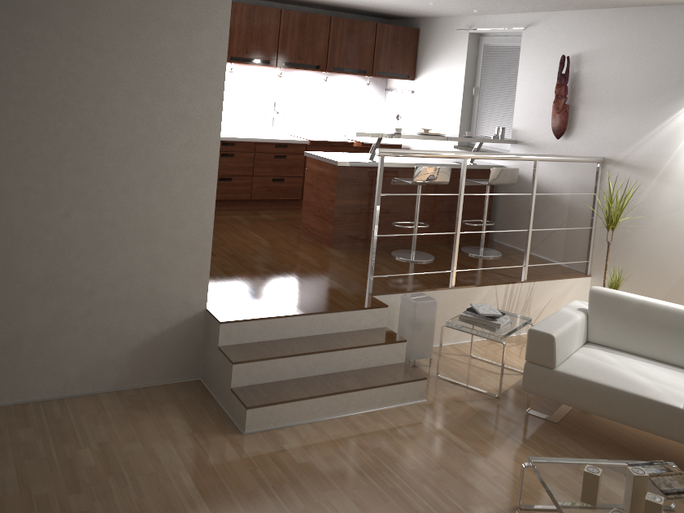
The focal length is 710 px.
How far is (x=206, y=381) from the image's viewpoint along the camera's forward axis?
467 centimetres

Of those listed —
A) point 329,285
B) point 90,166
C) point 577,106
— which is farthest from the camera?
point 577,106

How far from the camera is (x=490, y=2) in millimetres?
6205

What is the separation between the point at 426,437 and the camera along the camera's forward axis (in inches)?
167

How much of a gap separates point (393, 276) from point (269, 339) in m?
1.14

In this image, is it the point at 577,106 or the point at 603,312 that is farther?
the point at 577,106

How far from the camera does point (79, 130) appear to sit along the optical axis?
397 centimetres

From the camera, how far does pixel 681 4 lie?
5300 millimetres

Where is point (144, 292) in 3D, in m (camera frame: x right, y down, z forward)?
(-1.18, 0.20, 4.41)

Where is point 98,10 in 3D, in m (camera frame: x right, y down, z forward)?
(-1.36, -1.36, 3.83)

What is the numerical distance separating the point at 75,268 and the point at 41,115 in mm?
891

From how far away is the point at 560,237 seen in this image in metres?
6.63

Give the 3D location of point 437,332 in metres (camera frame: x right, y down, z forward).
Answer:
(0.73, 0.57, 5.64)

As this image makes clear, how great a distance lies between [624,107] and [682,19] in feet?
2.85

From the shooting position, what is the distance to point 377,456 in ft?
13.2

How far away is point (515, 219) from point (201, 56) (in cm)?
401

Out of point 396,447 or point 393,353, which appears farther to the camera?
point 393,353

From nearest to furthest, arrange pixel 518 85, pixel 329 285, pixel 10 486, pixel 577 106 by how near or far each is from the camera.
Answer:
1. pixel 10 486
2. pixel 329 285
3. pixel 577 106
4. pixel 518 85

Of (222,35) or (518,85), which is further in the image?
(518,85)

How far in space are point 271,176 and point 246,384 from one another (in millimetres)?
3879

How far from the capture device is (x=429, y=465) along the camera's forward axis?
3.97 m

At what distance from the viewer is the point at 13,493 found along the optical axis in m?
3.45

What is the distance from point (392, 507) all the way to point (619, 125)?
3.89 meters
